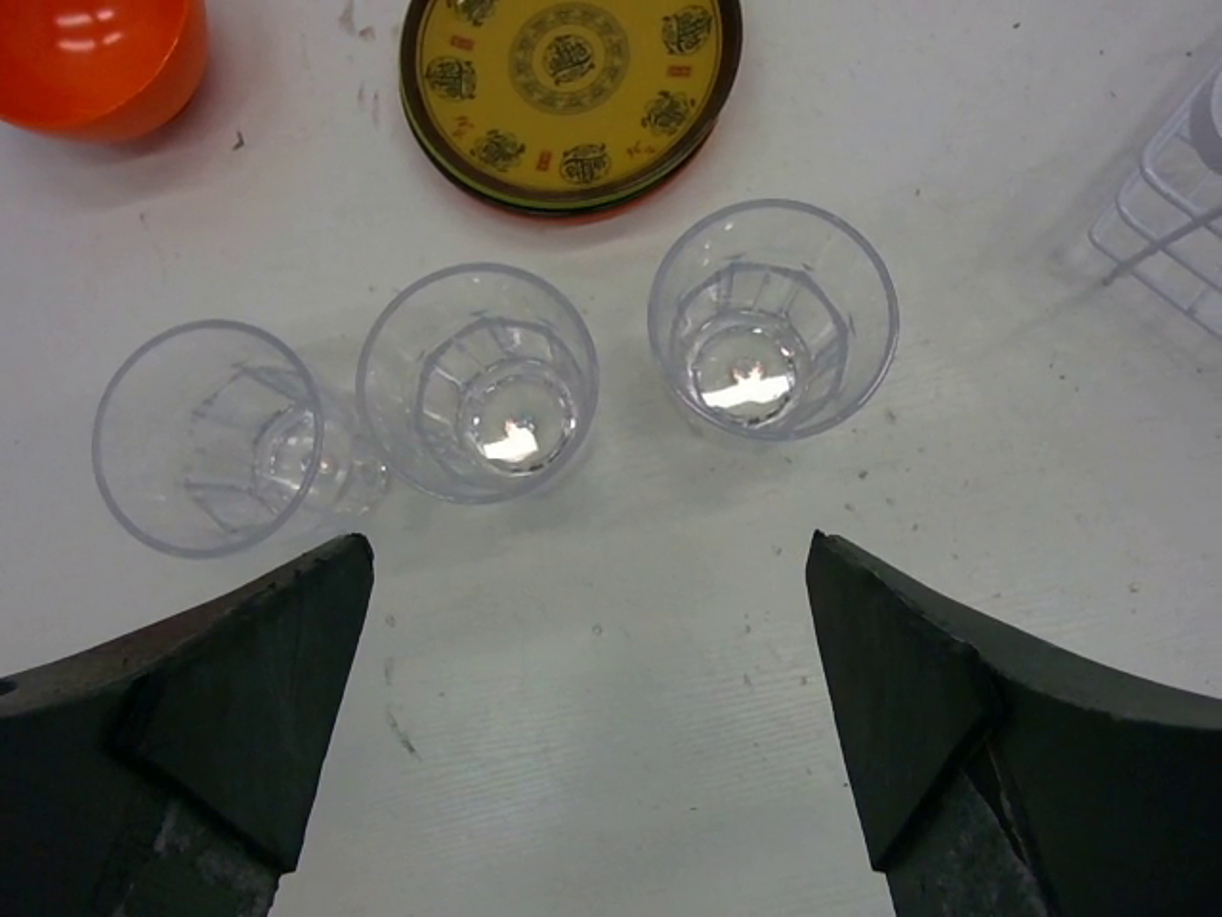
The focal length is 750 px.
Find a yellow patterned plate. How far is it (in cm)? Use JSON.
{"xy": [554, 106], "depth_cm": 33.5}
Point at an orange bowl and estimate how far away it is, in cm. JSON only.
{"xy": [90, 67], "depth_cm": 34.6}
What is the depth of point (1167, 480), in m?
0.320
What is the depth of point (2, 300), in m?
0.362
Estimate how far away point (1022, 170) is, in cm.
34.0
